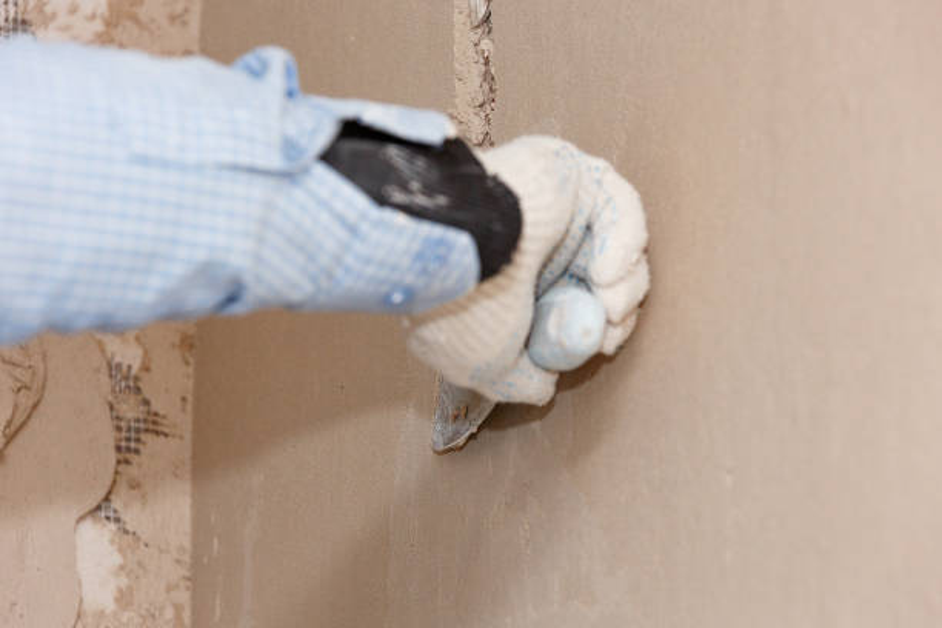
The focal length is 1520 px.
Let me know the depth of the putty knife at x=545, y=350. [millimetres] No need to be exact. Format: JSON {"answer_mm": 681}
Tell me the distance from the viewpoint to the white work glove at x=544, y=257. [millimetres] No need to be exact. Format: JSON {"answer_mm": 654}
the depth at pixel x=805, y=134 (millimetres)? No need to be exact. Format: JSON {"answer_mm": 622}
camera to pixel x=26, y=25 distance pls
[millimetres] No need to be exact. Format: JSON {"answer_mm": 1019}
